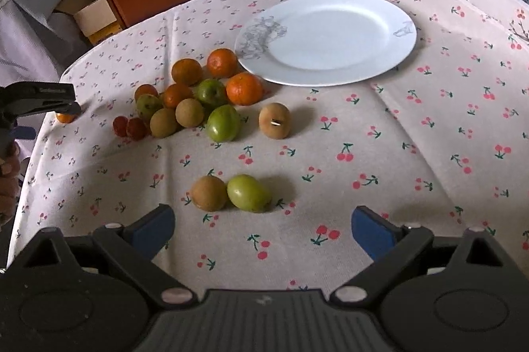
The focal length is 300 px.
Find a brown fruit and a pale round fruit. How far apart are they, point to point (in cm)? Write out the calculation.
Brown fruit: pixel (210, 193), depth ≈ 20.0 cm
Pale round fruit: pixel (274, 120), depth ≈ 22.9 cm
Offset in the image plane ≈ 6.8 cm
Depth offset = 22.9 - 20.0 = 2.9 cm
Straight-line distance = sqrt(offset in the image plane^2 + depth offset^2) = sqrt(6.8^2 + 2.9^2) = 7.4 cm
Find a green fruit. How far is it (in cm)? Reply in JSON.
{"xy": [247, 192], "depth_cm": 19.4}
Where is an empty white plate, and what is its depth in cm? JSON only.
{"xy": [327, 39], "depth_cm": 31.7}
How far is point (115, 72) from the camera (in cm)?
40.9
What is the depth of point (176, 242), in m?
0.202
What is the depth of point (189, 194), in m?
0.229
